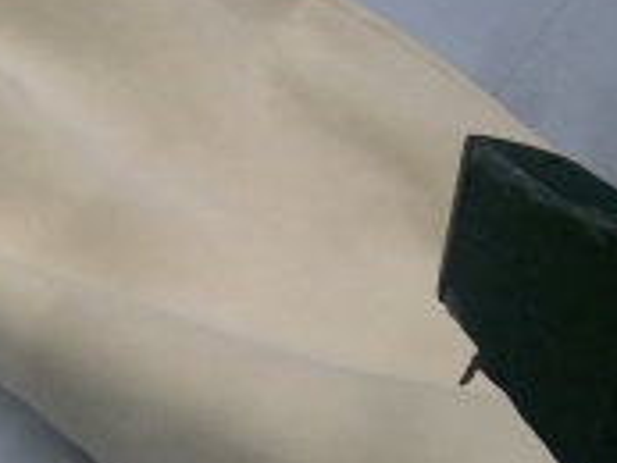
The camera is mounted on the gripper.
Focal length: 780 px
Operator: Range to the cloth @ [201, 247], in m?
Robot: Roughly 0.186 metres.
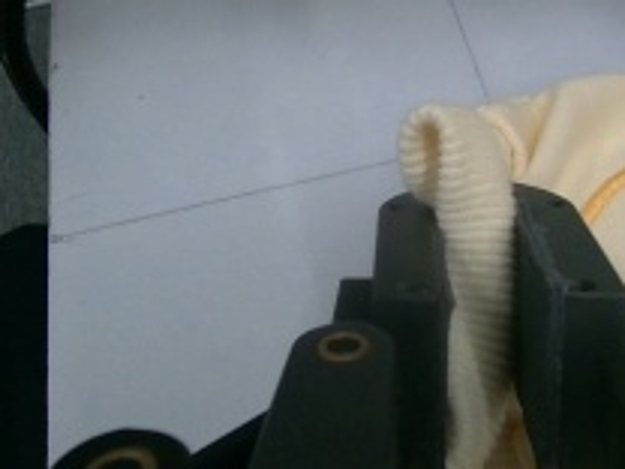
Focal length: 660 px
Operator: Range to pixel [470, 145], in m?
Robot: Roughly 0.093 metres.
